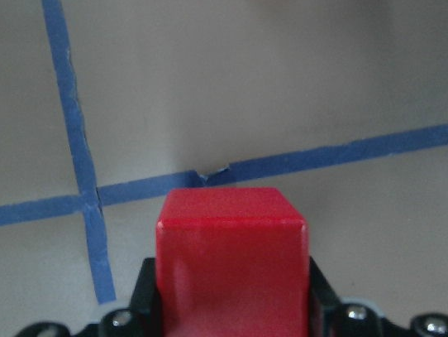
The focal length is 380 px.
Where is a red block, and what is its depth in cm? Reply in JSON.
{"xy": [232, 250], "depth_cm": 12.9}
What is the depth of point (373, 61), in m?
0.18
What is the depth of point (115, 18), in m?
0.18
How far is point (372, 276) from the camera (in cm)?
18.5
